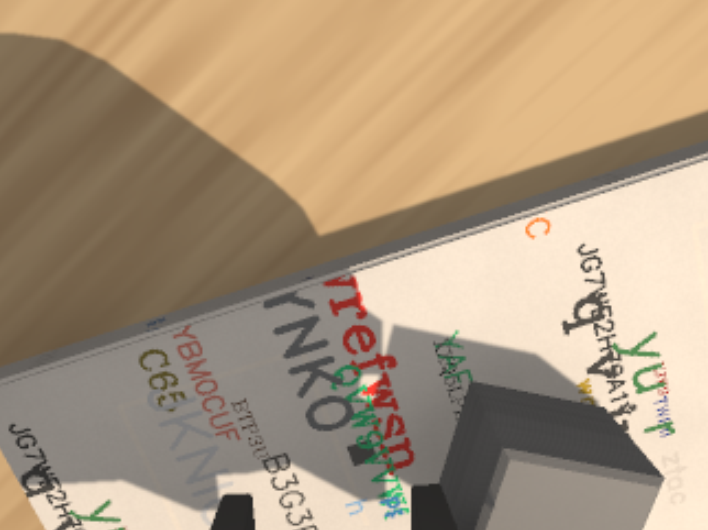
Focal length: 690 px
Question: Tell me the distance from the camera to the book at pixel (377, 388). Use millimeters.
Answer: About 141 mm.

Question: Tell me how far into the scene point (669, 262) sits, measured from the camera. Use millimeters.
Answer: About 137 mm.

Question: Find the distance between the block at pixel (546, 495) and the camera. Use millimeters.
Answer: About 115 mm.

Question: Report the depth value at point (146, 122). Use millimeters.
Answer: About 137 mm.

Question: Estimate the camera's range to point (40, 102). Use millimeters.
Answer: About 135 mm.

Question: Distance of point (271, 133) from the lens? Use millimeters.
Answer: About 138 mm.

Question: What is the distance between the camera and point (434, 467)? Use millimeters.
Answer: About 147 mm.

